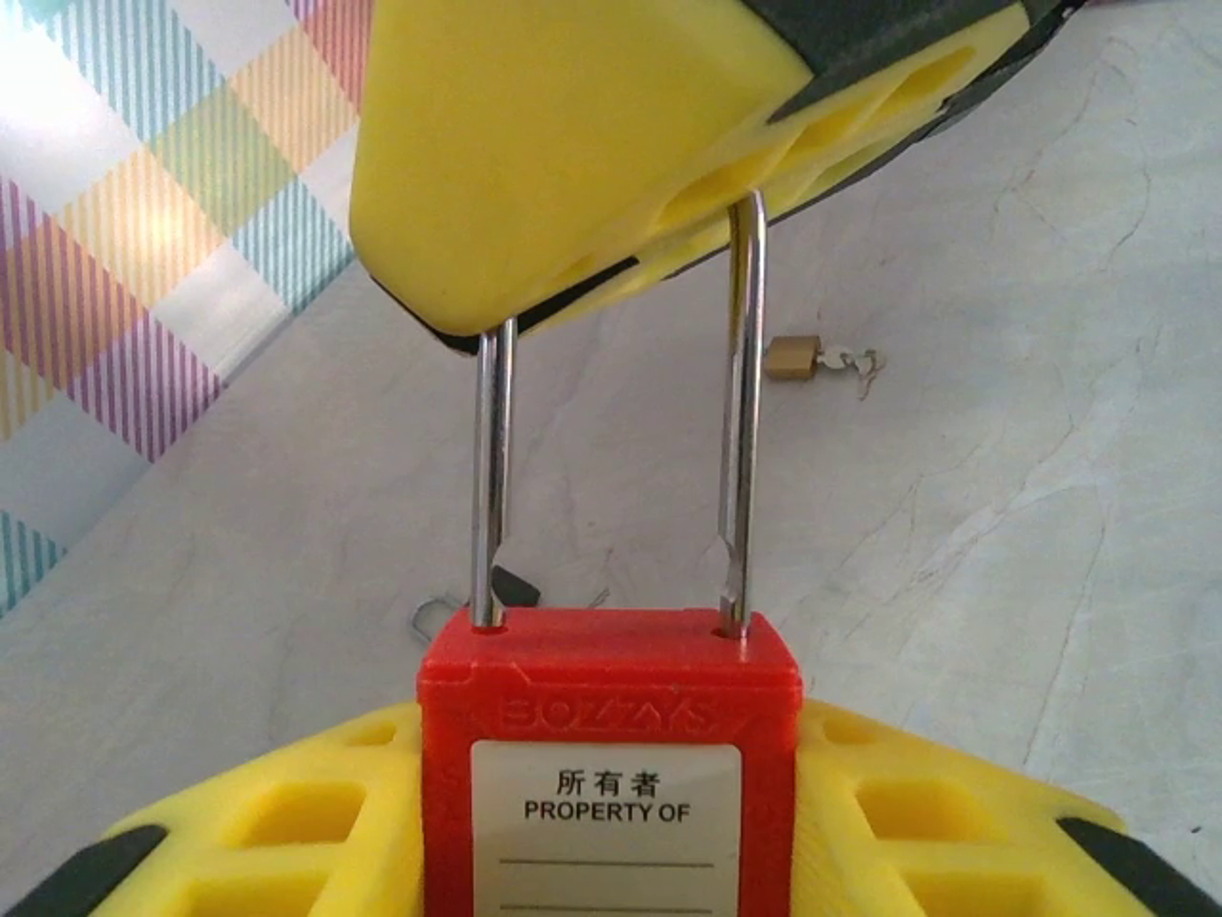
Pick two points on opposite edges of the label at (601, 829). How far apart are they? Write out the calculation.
True size ≈ 2.6 cm
Endpoints: (474, 829), (739, 829)
Apparent size = 739 − 474 = 265 px
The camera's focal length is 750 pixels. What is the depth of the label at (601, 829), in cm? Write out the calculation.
Depth = focal length × true size / apparent size = 750 × 2.6 / 265 = 7.4 cm
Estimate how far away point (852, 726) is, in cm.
8.1
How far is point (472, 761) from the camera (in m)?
0.07
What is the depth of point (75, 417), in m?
0.56
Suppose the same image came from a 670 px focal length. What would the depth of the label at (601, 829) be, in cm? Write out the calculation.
Depth = focal length × true size / apparent size = 670 × 2.6 / 265 = 6.6 cm
